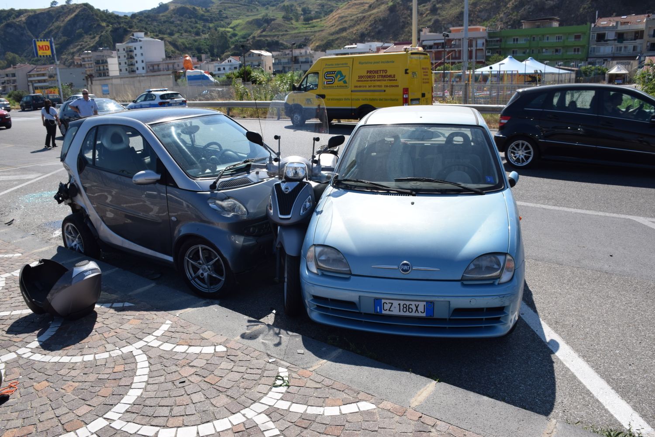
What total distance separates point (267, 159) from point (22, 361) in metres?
3.11

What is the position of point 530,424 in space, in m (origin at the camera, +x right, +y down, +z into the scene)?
(1.09, 1.10, 2.79)

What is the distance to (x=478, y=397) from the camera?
304cm

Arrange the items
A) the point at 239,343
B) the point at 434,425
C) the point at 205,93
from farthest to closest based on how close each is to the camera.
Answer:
the point at 205,93, the point at 239,343, the point at 434,425

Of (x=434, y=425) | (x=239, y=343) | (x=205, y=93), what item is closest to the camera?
(x=434, y=425)

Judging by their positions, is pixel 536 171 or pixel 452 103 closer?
pixel 536 171

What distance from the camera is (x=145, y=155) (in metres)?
5.40

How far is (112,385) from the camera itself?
328 cm

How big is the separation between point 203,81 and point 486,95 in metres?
21.0

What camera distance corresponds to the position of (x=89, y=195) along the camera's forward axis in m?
5.98

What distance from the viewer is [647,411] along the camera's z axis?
10.3 feet

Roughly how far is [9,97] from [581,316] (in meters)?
78.7

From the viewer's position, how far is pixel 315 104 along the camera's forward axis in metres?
5.79

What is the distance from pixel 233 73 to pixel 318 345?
4473 centimetres

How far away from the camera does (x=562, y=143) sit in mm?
10016

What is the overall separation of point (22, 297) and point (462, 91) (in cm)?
2151

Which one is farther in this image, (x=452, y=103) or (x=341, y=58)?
(x=452, y=103)

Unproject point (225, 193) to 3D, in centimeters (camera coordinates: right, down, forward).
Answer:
(-98, -24, 502)

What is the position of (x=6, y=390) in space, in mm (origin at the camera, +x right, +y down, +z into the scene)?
(-1996, 1065, 3242)

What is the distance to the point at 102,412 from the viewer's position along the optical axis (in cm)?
301

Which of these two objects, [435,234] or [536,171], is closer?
[435,234]

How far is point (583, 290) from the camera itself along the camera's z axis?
4949mm

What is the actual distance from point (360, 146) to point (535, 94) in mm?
6896
